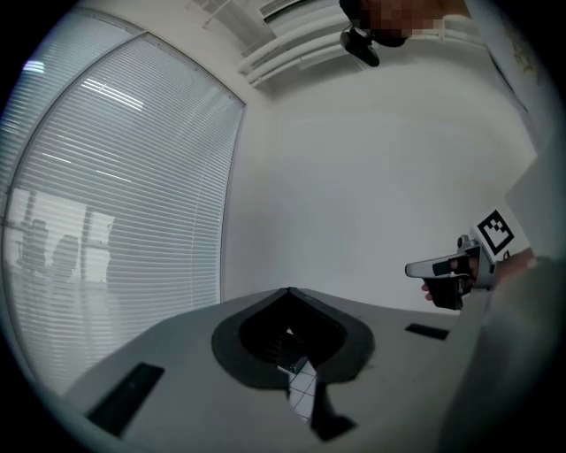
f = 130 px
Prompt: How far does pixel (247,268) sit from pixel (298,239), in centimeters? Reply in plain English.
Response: Taking depth into account, pixel (298,239) and pixel (247,268) are 38 centimeters apart.

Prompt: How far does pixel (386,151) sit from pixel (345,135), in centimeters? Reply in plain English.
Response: Taking depth into account, pixel (345,135) and pixel (386,151) are 29 centimeters apart.

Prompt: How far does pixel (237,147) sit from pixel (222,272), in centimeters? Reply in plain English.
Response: Taking depth into account, pixel (222,272) and pixel (237,147) are 84 centimeters apart.

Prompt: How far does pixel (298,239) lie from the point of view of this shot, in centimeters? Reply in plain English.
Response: The depth at pixel (298,239) is 80 centimeters.

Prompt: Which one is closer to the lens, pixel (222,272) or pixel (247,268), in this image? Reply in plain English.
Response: In the depth comparison of pixel (222,272) and pixel (247,268), the closer one is pixel (222,272).

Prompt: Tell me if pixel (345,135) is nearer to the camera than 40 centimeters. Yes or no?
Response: No.

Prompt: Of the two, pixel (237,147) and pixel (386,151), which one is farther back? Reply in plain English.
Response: Measured from the camera, the farther of pixel (237,147) and pixel (386,151) is pixel (237,147).

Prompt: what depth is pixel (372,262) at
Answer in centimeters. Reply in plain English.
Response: In camera coordinates, pixel (372,262) has a depth of 57 centimeters.

